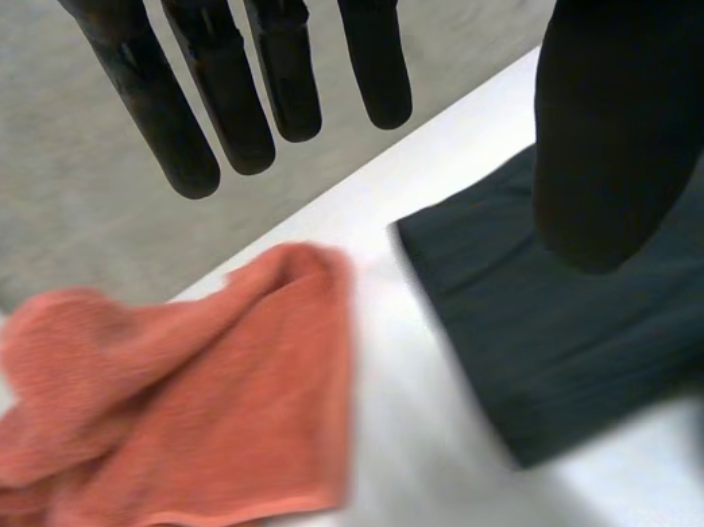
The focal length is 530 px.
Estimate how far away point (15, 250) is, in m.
0.621
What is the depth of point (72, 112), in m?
0.598
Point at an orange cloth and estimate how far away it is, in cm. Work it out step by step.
Position in the image: (167, 425)
Endpoints: (16, 398), (348, 398)
Apparent size = 348 − 16 = 332 px
True size ≈ 17.6 cm
Distance = focal length × true size ÷ apparent size = 530 × 17.6 ÷ 332 = 28.1 cm
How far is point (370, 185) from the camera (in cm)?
63.1
